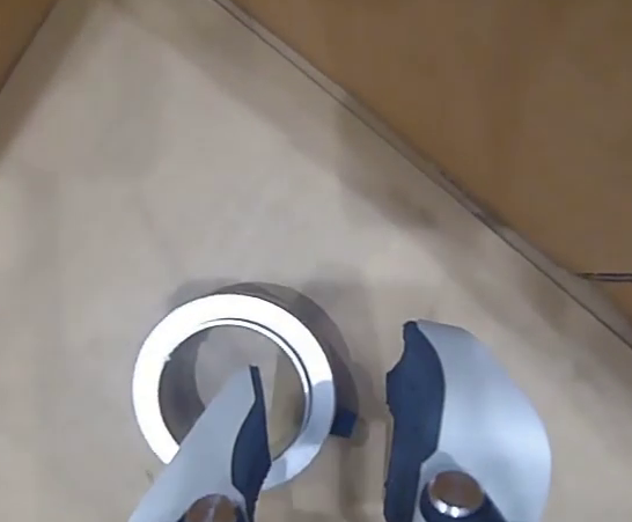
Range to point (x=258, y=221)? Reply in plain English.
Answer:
The camera is 143 millimeters from point (x=258, y=221).
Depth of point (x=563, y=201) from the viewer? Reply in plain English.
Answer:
Roughly 104 millimeters from the viewpoint.
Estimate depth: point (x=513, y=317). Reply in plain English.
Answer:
135 millimeters from the camera.
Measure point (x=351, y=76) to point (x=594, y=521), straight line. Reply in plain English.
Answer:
It comes to 126 millimeters.
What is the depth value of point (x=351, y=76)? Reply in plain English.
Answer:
I'd estimate 134 millimeters.
